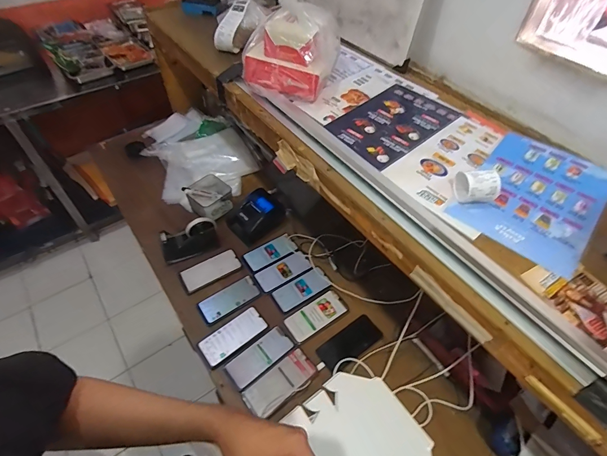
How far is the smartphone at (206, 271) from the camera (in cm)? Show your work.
Edges: (183, 284), (237, 257)
Real span across the view ≈ 16.9 cm
Span in the image = √((237 − 183)² + (284 − 257)²) = 60 px
Focal length ≈ 340 px
Depth = focal length × real span / span in the image = 340 × 16.9 / 60 = 95.8 cm
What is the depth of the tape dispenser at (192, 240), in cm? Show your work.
Edges: (161, 248), (216, 226)
Real span across the view ≈ 16.7 cm
Span in the image = √((216 − 161)² + (248 − 226)²) = 59 px
Depth = focal length × real span / span in the image = 340 × 16.7 / 59 = 96.2 cm
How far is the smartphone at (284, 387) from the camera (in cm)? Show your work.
Edges: (250, 409), (308, 358)
Real span across the view ≈ 17.6 cm
Span in the image = √((308 − 250)² + (409 − 358)²) = 77 px
Depth = focal length × real span / span in the image = 340 × 17.6 / 77 = 77.7 cm
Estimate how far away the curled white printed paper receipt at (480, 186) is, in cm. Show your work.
Edges: (452, 185), (501, 185)
Real span across the view ≈ 8.5 cm
Span in the image = 501 − 452 = 49 px
Depth = focal length × real span / span in the image = 340 × 8.5 / 49 = 59.0 cm
